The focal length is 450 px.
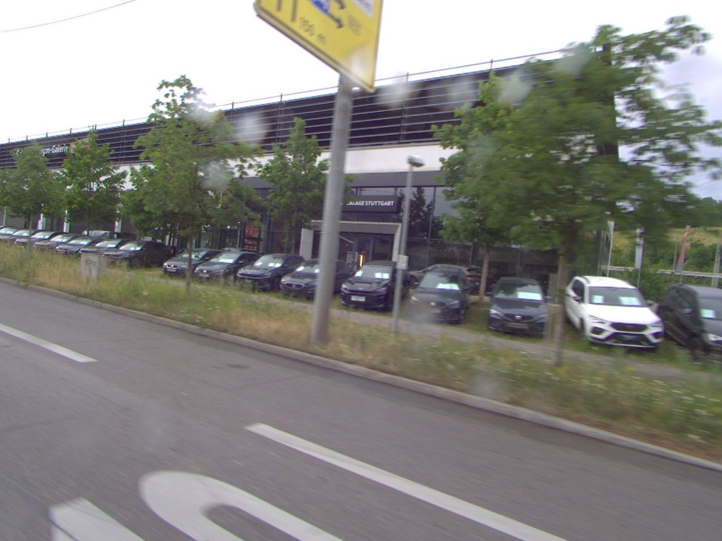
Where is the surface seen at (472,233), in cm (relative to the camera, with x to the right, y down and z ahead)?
(418, -135, 1724)

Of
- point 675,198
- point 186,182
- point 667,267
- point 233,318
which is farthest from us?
point 667,267

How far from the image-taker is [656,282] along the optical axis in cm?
4995

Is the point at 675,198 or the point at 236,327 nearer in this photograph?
the point at 675,198

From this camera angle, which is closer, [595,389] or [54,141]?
[595,389]

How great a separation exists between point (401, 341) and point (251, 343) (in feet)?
10.0

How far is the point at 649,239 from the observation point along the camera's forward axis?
23.1 feet

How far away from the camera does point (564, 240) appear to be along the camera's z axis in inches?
346

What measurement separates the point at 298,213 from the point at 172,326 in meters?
12.2

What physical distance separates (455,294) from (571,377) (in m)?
7.54

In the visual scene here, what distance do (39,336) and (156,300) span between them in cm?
446

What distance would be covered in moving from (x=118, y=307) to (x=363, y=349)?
676 cm

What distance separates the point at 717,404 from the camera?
659cm

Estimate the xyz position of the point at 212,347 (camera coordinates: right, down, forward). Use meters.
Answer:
(-2.82, 1.41, 8.39)

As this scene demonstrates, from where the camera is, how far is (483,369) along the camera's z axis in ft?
24.8

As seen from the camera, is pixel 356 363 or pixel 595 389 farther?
pixel 356 363

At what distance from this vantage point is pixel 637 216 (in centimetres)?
729

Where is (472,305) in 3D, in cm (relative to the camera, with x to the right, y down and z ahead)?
(438, 134, 1801)

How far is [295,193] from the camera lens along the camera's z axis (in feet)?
70.2

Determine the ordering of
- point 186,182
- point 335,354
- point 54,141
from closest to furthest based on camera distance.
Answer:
point 335,354 → point 186,182 → point 54,141

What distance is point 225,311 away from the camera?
1055cm

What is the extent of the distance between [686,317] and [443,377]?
8.90 meters

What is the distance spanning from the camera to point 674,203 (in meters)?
7.07
